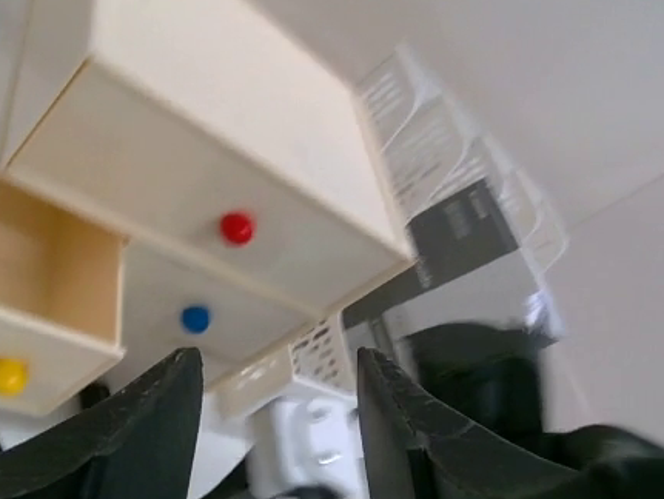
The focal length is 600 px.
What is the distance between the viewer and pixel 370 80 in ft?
1.866

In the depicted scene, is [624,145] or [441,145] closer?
[441,145]

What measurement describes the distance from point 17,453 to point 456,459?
0.060 metres

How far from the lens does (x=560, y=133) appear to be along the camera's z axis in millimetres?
842

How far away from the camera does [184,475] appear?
0.126 metres

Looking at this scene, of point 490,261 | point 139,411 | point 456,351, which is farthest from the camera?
point 490,261

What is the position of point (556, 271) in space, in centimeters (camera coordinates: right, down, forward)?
(36.9, 3.8, 101.1)

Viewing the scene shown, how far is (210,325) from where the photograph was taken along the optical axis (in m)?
0.400

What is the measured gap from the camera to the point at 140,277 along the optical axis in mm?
349

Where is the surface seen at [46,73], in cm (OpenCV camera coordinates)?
(-12.9, -7.9, 26.9)

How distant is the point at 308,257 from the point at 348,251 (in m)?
0.024

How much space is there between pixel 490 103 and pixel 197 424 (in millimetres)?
712

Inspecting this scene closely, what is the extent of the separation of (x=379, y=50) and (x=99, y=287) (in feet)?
1.575

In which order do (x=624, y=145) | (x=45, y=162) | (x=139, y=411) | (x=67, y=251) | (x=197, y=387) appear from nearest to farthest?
(x=139, y=411), (x=197, y=387), (x=45, y=162), (x=67, y=251), (x=624, y=145)

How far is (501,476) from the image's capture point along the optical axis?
6.9 centimetres

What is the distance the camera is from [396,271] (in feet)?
1.272

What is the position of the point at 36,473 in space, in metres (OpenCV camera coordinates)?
(-0.037, 0.028, 0.070)

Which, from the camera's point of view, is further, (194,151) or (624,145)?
(624,145)

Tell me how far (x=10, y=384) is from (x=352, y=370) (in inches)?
13.50

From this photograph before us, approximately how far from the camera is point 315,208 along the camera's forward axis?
1.086 feet

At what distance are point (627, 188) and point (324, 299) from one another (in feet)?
2.428

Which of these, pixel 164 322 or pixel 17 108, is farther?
pixel 164 322

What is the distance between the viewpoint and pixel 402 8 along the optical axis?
65.4 cm
